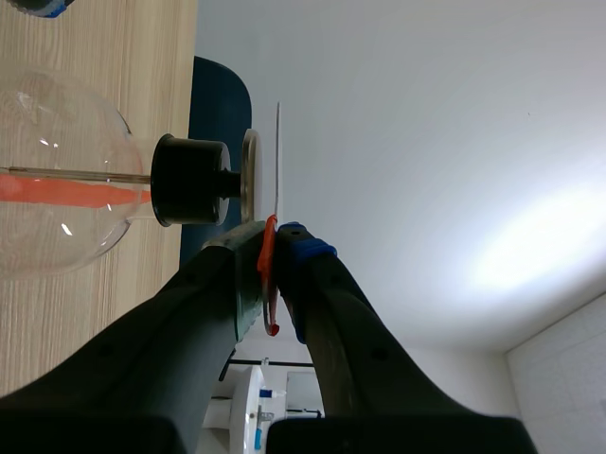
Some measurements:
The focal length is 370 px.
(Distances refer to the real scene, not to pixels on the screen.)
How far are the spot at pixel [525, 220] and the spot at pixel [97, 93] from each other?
Straight line: 1.5 m.
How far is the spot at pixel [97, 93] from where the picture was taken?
Approximately 0.3 m.
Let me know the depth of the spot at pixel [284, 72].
Estimated at 1.0 m.
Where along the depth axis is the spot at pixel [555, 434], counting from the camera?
It's roughly 2.0 m from the lens.
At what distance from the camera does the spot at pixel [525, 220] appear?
Roughly 1.4 m from the viewpoint.
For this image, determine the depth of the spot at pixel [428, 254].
The spot at pixel [428, 254] sits about 1.6 m away.
